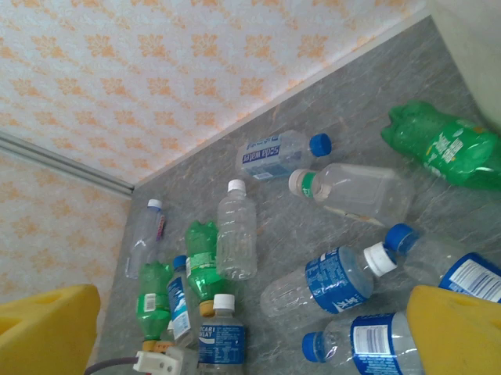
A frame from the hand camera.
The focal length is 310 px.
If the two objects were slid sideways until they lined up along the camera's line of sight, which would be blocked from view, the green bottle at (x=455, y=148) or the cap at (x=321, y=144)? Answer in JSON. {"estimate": "the cap"}
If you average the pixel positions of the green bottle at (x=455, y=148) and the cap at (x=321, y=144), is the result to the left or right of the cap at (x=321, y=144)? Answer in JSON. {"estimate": "right"}
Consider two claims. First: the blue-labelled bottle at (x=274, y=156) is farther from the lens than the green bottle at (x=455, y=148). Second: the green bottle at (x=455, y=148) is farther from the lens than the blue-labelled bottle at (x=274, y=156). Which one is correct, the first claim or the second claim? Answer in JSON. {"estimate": "the first claim"}
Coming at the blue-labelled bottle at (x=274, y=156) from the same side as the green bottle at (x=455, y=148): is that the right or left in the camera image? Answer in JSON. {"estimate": "right"}
